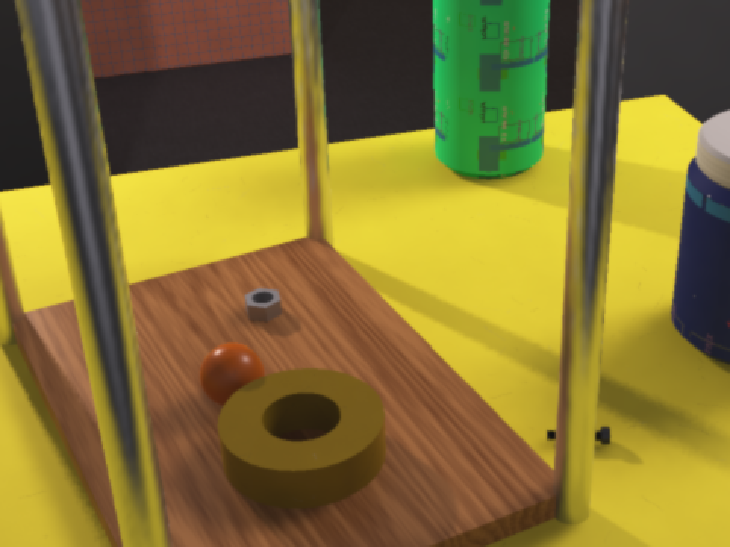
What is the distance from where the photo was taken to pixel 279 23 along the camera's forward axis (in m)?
2.877

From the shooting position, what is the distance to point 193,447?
0.505 metres

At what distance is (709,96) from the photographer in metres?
2.242

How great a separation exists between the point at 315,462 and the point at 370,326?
12.6 centimetres

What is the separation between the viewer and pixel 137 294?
0.612 meters

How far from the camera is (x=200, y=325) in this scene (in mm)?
585

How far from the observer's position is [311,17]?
0.590 meters

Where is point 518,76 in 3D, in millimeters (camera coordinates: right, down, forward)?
(89, -114, 696)

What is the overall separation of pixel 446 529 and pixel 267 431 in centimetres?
8.9

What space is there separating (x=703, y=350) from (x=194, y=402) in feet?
0.773

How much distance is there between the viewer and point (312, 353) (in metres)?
0.560

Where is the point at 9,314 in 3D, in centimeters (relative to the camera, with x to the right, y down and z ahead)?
(-17.0, 2.0, 59.0)

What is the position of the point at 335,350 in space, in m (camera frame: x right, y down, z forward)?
(-0.014, 0.036, 0.562)

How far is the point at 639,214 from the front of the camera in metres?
0.688

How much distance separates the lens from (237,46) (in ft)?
9.438
